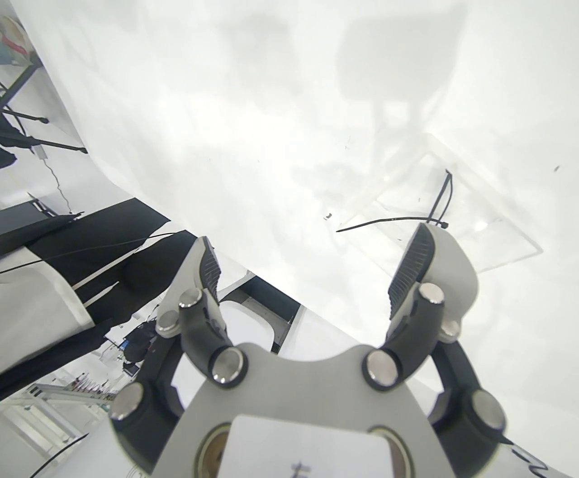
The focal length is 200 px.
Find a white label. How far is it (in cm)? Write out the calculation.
Position in the image: (262, 447)
Opposite edges: (225, 446), (388, 446)
Apparent span = 388 - 225 = 163 px
Real span ~ 3.6 cm
Depth = focal length * real span / apparent span = 200 * 3.6 / 163 = 4.4 cm
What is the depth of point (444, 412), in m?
0.062
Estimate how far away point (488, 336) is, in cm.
21.6
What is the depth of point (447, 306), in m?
0.073
